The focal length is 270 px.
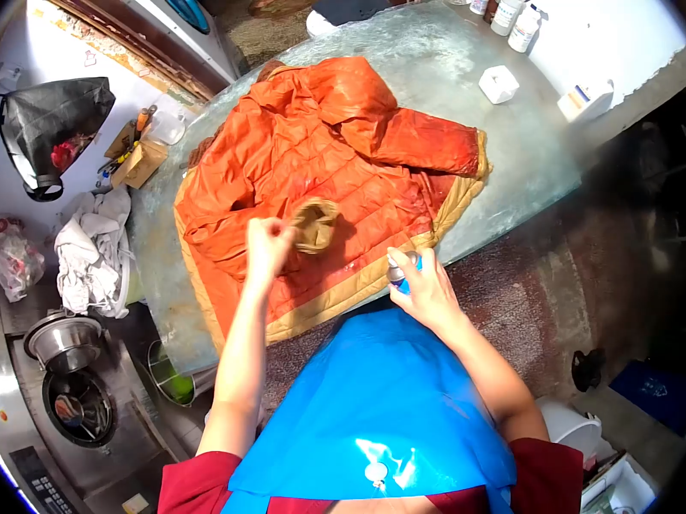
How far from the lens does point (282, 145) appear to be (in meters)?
0.602

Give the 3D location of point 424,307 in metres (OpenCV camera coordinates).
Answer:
(0.122, 0.076, 0.376)

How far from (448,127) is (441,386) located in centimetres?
52.4

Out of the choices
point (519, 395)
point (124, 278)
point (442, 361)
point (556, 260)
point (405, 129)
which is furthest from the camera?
point (556, 260)

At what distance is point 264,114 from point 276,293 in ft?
1.454

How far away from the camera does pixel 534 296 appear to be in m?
1.211

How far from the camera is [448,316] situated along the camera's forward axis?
359 millimetres

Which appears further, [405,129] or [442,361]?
[405,129]

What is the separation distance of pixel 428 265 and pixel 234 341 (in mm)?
308

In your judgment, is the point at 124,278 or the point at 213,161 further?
the point at 124,278

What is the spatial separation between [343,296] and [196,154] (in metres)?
0.578

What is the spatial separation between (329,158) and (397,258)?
1.056ft

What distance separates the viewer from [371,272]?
0.573 metres

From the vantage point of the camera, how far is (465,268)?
1.281m

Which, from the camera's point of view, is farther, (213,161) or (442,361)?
(213,161)

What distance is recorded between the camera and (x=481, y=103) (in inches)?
20.97

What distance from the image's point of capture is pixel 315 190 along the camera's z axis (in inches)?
23.09

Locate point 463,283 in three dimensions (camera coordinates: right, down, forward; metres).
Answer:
(0.633, 0.145, 1.284)

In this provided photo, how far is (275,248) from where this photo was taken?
402 millimetres

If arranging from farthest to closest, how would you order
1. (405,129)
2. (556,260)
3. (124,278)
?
(556,260)
(124,278)
(405,129)

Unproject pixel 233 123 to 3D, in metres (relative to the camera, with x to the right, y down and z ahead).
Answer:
(-0.266, -0.322, 0.544)

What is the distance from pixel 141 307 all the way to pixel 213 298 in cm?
85.7

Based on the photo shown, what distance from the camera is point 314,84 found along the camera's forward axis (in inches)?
19.07
